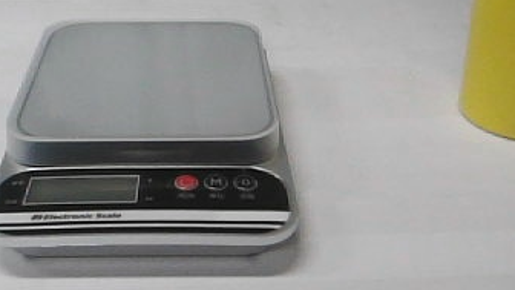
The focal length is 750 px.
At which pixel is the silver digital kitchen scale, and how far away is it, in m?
(126, 138), 0.378 m
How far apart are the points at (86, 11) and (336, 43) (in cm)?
20.5
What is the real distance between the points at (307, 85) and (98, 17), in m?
0.198
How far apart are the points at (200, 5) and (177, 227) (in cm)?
31.4
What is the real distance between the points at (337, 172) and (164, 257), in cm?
11.3
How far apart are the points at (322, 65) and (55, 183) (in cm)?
22.5
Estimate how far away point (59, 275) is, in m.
0.339
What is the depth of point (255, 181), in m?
0.364
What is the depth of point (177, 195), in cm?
35.7
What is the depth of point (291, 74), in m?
0.511
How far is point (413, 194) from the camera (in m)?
0.390
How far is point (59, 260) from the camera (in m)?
0.348
